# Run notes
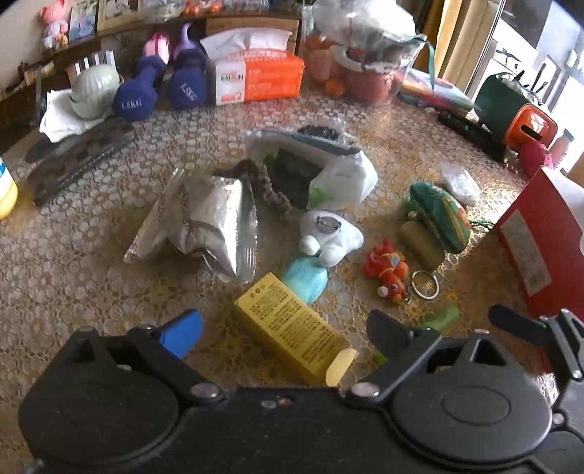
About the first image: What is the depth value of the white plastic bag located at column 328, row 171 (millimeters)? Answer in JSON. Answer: {"result_mm": 205}
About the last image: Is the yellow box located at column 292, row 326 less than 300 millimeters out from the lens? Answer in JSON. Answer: {"result": true}
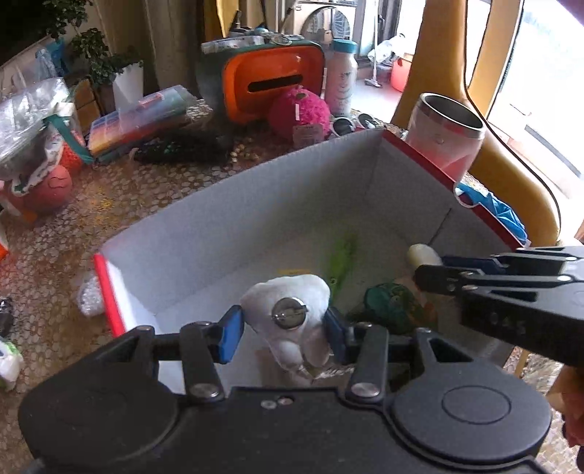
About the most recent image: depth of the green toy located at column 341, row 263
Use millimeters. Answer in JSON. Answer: {"result_mm": 262}
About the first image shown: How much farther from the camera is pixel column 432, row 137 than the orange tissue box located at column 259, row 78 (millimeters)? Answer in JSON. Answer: {"result_mm": 59}
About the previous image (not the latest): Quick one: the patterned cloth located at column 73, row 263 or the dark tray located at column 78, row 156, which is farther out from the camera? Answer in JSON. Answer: {"result": "dark tray"}
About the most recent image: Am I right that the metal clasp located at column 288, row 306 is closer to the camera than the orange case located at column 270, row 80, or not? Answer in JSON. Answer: {"result": true}
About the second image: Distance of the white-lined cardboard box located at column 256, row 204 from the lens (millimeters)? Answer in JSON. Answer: {"result_mm": 220}
